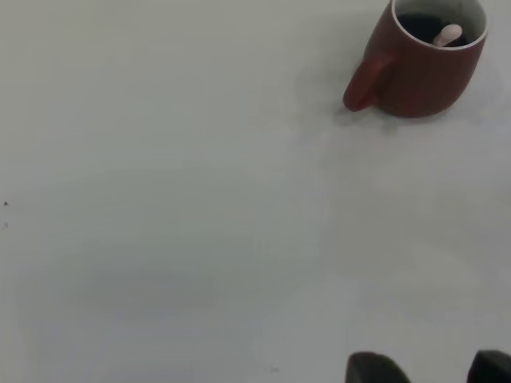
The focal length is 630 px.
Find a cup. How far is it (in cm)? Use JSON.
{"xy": [424, 64], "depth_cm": 50.1}
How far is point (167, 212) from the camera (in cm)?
52.7
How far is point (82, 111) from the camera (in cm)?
57.4
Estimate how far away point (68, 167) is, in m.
0.547
